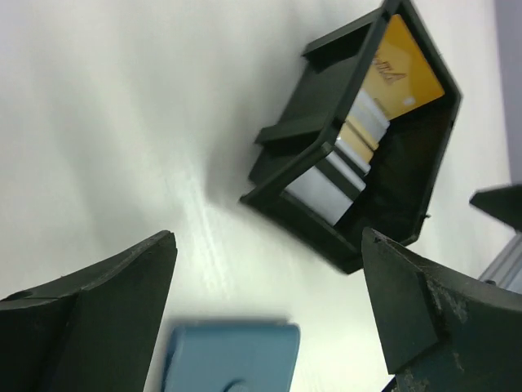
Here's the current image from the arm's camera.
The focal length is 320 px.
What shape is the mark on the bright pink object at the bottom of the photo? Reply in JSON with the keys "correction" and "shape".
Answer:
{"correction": "The object at the bottom is dark blue-grey, not bright pink.", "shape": "round"}
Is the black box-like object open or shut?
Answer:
Open
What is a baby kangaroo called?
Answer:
A joey
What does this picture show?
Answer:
A robot's or hand-held gripper's two dark fingers are above a pale surface holding a black box-like object with yellow and silvery parts inside, and a dark blue-grey object lies at the bottom edge.
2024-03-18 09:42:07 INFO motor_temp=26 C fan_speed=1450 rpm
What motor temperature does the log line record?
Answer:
The log line records a motor temperature of 26 C.
How far does the arm still need to advance before the fingertips are even with the point @ (322, 186)? Report lengths in cm. Use a full sentence.
Answer:
The fingertips would draw even with the point @ (322, 186) after a forward move of 8.8 centimeters.
